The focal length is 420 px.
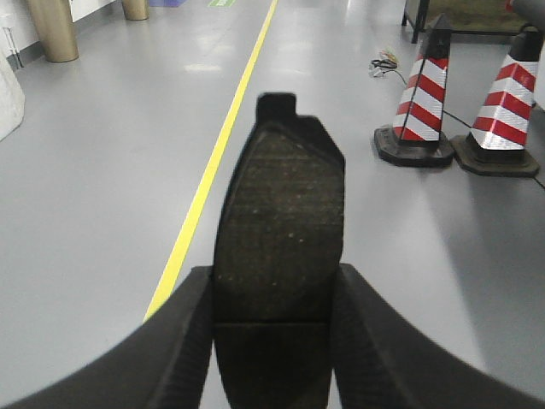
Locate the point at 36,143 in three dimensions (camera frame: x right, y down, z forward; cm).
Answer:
(-124.2, -32.3, 222.5)

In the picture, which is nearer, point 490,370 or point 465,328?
point 490,370

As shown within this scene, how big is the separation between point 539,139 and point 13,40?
3.524 meters

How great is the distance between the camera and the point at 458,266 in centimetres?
154.5

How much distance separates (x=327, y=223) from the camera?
12.2 centimetres

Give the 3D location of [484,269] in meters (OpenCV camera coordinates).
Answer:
(0.761, 0.234, 1.531)

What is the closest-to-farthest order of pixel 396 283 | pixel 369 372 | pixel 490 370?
pixel 369 372, pixel 490 370, pixel 396 283

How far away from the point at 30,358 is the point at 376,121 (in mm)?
2032

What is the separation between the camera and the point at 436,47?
185.8cm

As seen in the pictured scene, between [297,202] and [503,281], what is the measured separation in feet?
5.262

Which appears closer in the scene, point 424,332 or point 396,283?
point 424,332

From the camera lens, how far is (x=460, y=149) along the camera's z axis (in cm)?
214.7

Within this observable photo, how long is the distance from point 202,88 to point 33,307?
6.145ft

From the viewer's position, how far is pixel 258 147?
0.389ft

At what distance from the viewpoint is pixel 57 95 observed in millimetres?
2742

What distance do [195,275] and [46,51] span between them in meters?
3.735

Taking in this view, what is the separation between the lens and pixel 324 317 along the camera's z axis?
128 mm

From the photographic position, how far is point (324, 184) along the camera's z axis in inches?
4.80

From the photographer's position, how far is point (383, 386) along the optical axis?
7.8cm

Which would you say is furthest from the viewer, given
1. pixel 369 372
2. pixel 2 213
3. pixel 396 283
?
pixel 2 213

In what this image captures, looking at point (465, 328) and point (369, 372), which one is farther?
point (465, 328)

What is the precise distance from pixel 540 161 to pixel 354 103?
1074 millimetres

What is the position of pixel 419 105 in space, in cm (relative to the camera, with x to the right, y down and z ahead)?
(70.0, -47.0, 199.7)
